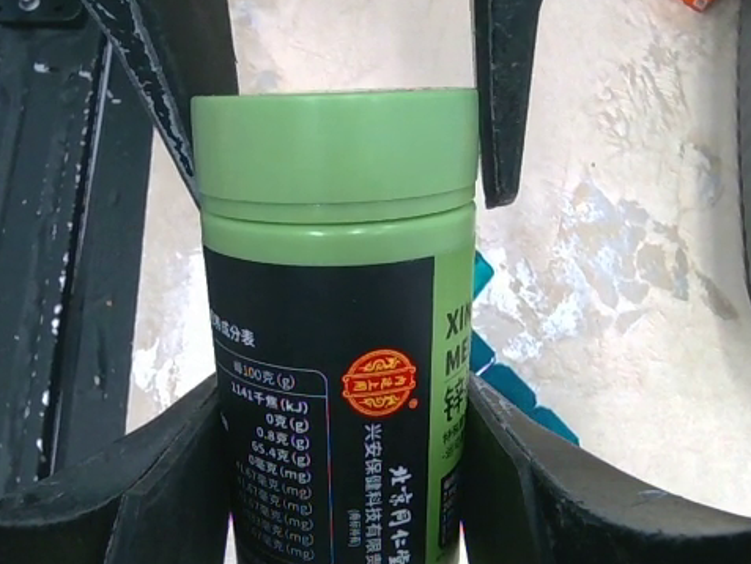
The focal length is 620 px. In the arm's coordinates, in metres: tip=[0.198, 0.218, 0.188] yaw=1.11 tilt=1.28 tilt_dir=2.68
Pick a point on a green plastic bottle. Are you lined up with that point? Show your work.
Green plastic bottle: pixel (337, 215)
Going straight down, the gripper lands at: (346, 384)
Offset right in the image ~ -0.002 m
Offset up in the image ~ 0.006 m
Image right, in the arm's axes = (cos(yaw), sin(yaw)) = (cos(1.11), sin(1.11)) = (0.445, 0.896)
Image up, in the arm's axes = (-sin(yaw), cos(yaw)) = (-0.896, 0.445)
Move = offset right * image right + offset up * image up = -0.002 * (0.445, 0.896) + 0.006 * (-0.896, 0.445) = (-0.006, 0.001) m
Target = tip + move = (0.198, 0.218) + (-0.006, 0.001) = (0.192, 0.219) m
Distance to move = sqrt((-0.006)**2 + 0.001**2) = 0.006 m
Lined up (within 0.02 m)? 0.006 < 0.02, so yes
